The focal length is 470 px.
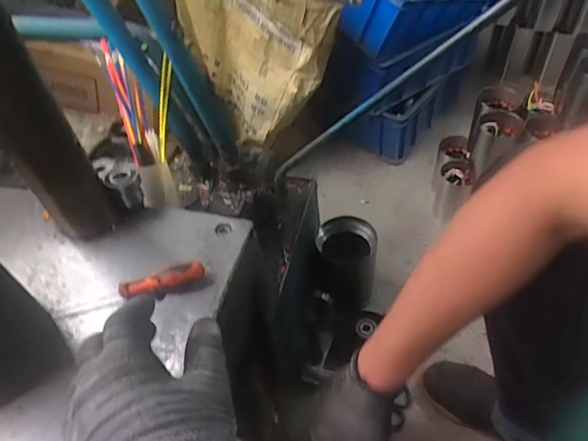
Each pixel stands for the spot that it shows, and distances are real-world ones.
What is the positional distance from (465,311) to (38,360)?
40.3 cm

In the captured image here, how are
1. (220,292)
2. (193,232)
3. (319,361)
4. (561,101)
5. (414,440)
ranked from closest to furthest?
(220,292) < (193,232) < (414,440) < (319,361) < (561,101)

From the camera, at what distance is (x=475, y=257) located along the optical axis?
410mm

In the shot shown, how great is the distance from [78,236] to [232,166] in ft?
0.773

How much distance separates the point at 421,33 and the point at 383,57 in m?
0.108

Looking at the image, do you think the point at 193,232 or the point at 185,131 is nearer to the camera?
the point at 193,232

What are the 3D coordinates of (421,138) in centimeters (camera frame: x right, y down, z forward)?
(38.5, -23.6, 139.8)

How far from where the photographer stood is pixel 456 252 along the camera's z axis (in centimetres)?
41.5

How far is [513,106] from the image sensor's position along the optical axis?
1.080 meters

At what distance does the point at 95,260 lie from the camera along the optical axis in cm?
53.4

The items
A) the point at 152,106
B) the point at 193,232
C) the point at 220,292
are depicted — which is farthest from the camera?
the point at 152,106

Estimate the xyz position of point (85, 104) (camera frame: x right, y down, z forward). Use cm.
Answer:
(-41.8, -22.8, 105.6)

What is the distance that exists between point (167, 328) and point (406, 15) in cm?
86.6

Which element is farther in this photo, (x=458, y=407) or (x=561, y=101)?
(x=561, y=101)

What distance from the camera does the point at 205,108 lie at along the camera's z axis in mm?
642

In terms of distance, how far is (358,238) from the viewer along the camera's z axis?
3.092 ft

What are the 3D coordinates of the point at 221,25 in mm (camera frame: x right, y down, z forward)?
(-146, -407, 1090)

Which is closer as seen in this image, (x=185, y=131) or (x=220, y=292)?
(x=220, y=292)

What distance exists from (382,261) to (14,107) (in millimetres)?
783

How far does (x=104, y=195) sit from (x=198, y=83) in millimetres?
179

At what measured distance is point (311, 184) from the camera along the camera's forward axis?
0.880 metres

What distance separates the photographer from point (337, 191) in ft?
4.077

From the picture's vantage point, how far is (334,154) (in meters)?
1.302
